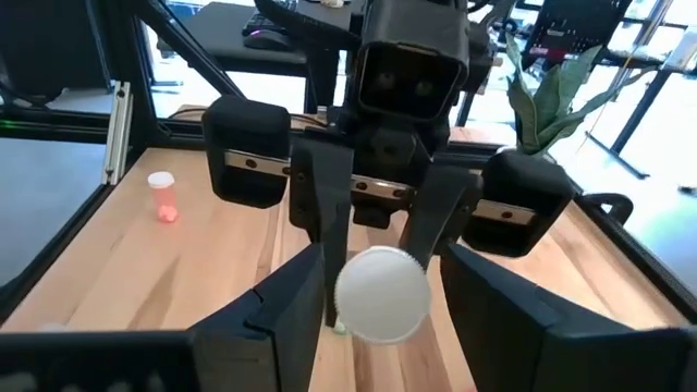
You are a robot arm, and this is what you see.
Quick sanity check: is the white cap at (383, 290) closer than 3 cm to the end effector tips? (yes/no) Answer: Yes
